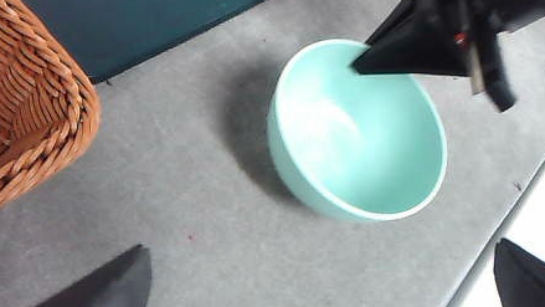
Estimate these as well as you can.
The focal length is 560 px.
**In this picture, the bowl seen at <358, 147> is left of the gripper or right? Answer in a sentence.**
Relative to my fingers, the bowl seen at <358, 147> is on my right.

**What's the straight-line gap from fingertip to the basket seen at <10, 109> in inches? Answer in a sentence.**
The gap from the gripper tips to the basket seen at <10, 109> is around 9.6 inches.

